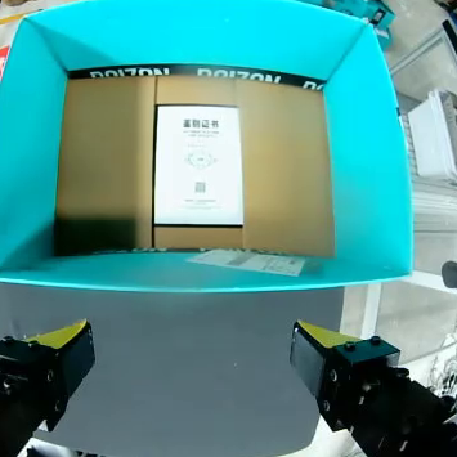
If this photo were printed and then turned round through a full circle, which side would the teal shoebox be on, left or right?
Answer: Left.
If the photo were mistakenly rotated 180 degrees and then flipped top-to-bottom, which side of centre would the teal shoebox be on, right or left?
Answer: Right.
